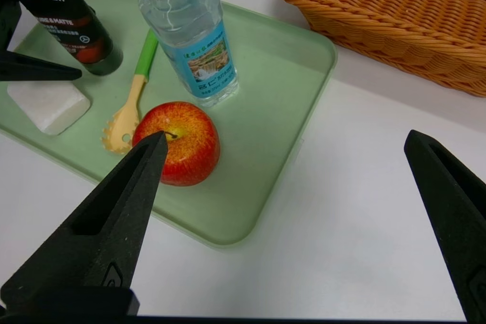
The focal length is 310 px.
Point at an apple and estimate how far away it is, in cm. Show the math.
Location: (176, 117)
Endpoints: (153, 108), (206, 177)
Apparent size = √((206 - 153)² + (177 - 108)²) = 87 px
True size ≈ 7.9 cm
Distance from the camera = focal length × true size / apparent size = 310 × 7.9 / 87 = 28.1 cm
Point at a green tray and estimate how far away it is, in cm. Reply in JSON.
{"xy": [284, 55], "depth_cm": 37.2}
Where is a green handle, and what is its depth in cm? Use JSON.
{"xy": [148, 50], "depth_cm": 37.6}
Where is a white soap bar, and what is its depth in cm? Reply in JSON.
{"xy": [51, 101], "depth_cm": 34.3}
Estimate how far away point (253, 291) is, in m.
0.29
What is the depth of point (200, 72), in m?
0.29
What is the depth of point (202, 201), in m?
0.32
